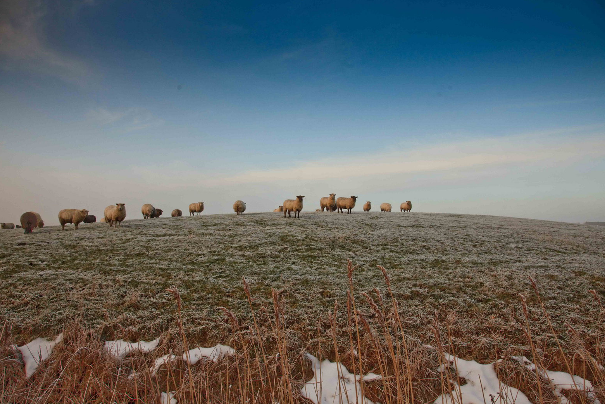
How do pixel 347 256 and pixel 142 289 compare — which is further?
pixel 347 256

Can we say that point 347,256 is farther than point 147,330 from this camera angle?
Yes

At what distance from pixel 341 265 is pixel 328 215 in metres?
15.4

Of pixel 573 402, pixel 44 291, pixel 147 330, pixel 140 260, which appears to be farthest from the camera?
pixel 140 260

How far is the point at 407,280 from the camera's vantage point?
34.3ft

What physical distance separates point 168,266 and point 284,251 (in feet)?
17.5

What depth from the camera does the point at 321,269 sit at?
11473mm

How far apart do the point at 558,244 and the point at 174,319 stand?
20.7 meters

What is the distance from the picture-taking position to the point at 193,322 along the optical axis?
24.5 feet

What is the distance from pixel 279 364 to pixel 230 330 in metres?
2.34

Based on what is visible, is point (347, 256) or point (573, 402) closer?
point (573, 402)

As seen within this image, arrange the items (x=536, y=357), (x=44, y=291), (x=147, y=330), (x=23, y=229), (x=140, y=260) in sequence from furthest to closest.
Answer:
(x=23, y=229), (x=140, y=260), (x=44, y=291), (x=147, y=330), (x=536, y=357)

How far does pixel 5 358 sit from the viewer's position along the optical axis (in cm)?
433

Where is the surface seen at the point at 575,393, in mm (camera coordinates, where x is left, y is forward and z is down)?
(-4479, 4524, 3146)

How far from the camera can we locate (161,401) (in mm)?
4195

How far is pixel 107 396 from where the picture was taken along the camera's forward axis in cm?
436

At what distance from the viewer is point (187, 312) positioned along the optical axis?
314 inches

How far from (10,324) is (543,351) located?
40.3ft

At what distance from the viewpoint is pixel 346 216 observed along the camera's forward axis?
26.7 meters

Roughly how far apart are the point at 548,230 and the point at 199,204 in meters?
35.6

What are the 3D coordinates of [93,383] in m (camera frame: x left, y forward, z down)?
(2.94, 3.91, 2.56)

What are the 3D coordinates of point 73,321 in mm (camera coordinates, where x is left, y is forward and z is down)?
(5882, 7123, 3079)

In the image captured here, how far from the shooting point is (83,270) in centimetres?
1115
